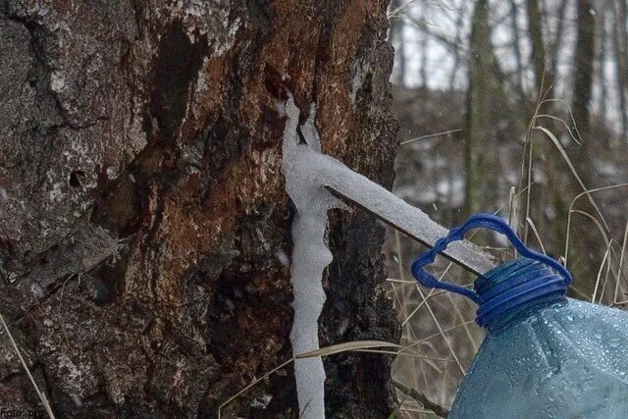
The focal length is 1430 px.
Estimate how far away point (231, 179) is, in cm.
86.6
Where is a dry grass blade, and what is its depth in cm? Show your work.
Pixel: (573, 171)
Edges: (544, 127), (609, 230)
Size in the image = sqrt((609 - 544)^2 + (230 - 127)^2) = 122 px
Physical size: about 9.9 cm
Depth = focal length * physical size / size in the image = 1430 * 9.9 / 122 = 116.0 cm
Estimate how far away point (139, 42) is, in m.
0.836
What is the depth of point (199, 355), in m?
0.885
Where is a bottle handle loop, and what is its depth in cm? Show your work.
Pixel: (458, 235)
Edges: (413, 264), (560, 264)
Size in the image = 560 - 413 = 147 px
Physical size: about 8.4 cm
Depth = focal length * physical size / size in the image = 1430 * 8.4 / 147 = 81.7 cm
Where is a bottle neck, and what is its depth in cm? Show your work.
Pixel: (516, 291)
Edges: (478, 307), (558, 276)
Size in the image = sqrt((558 - 478)^2 + (307 - 276)^2) = 86 px
Physical size: about 4.9 cm
Depth = focal length * physical size / size in the image = 1430 * 4.9 / 86 = 81.5 cm
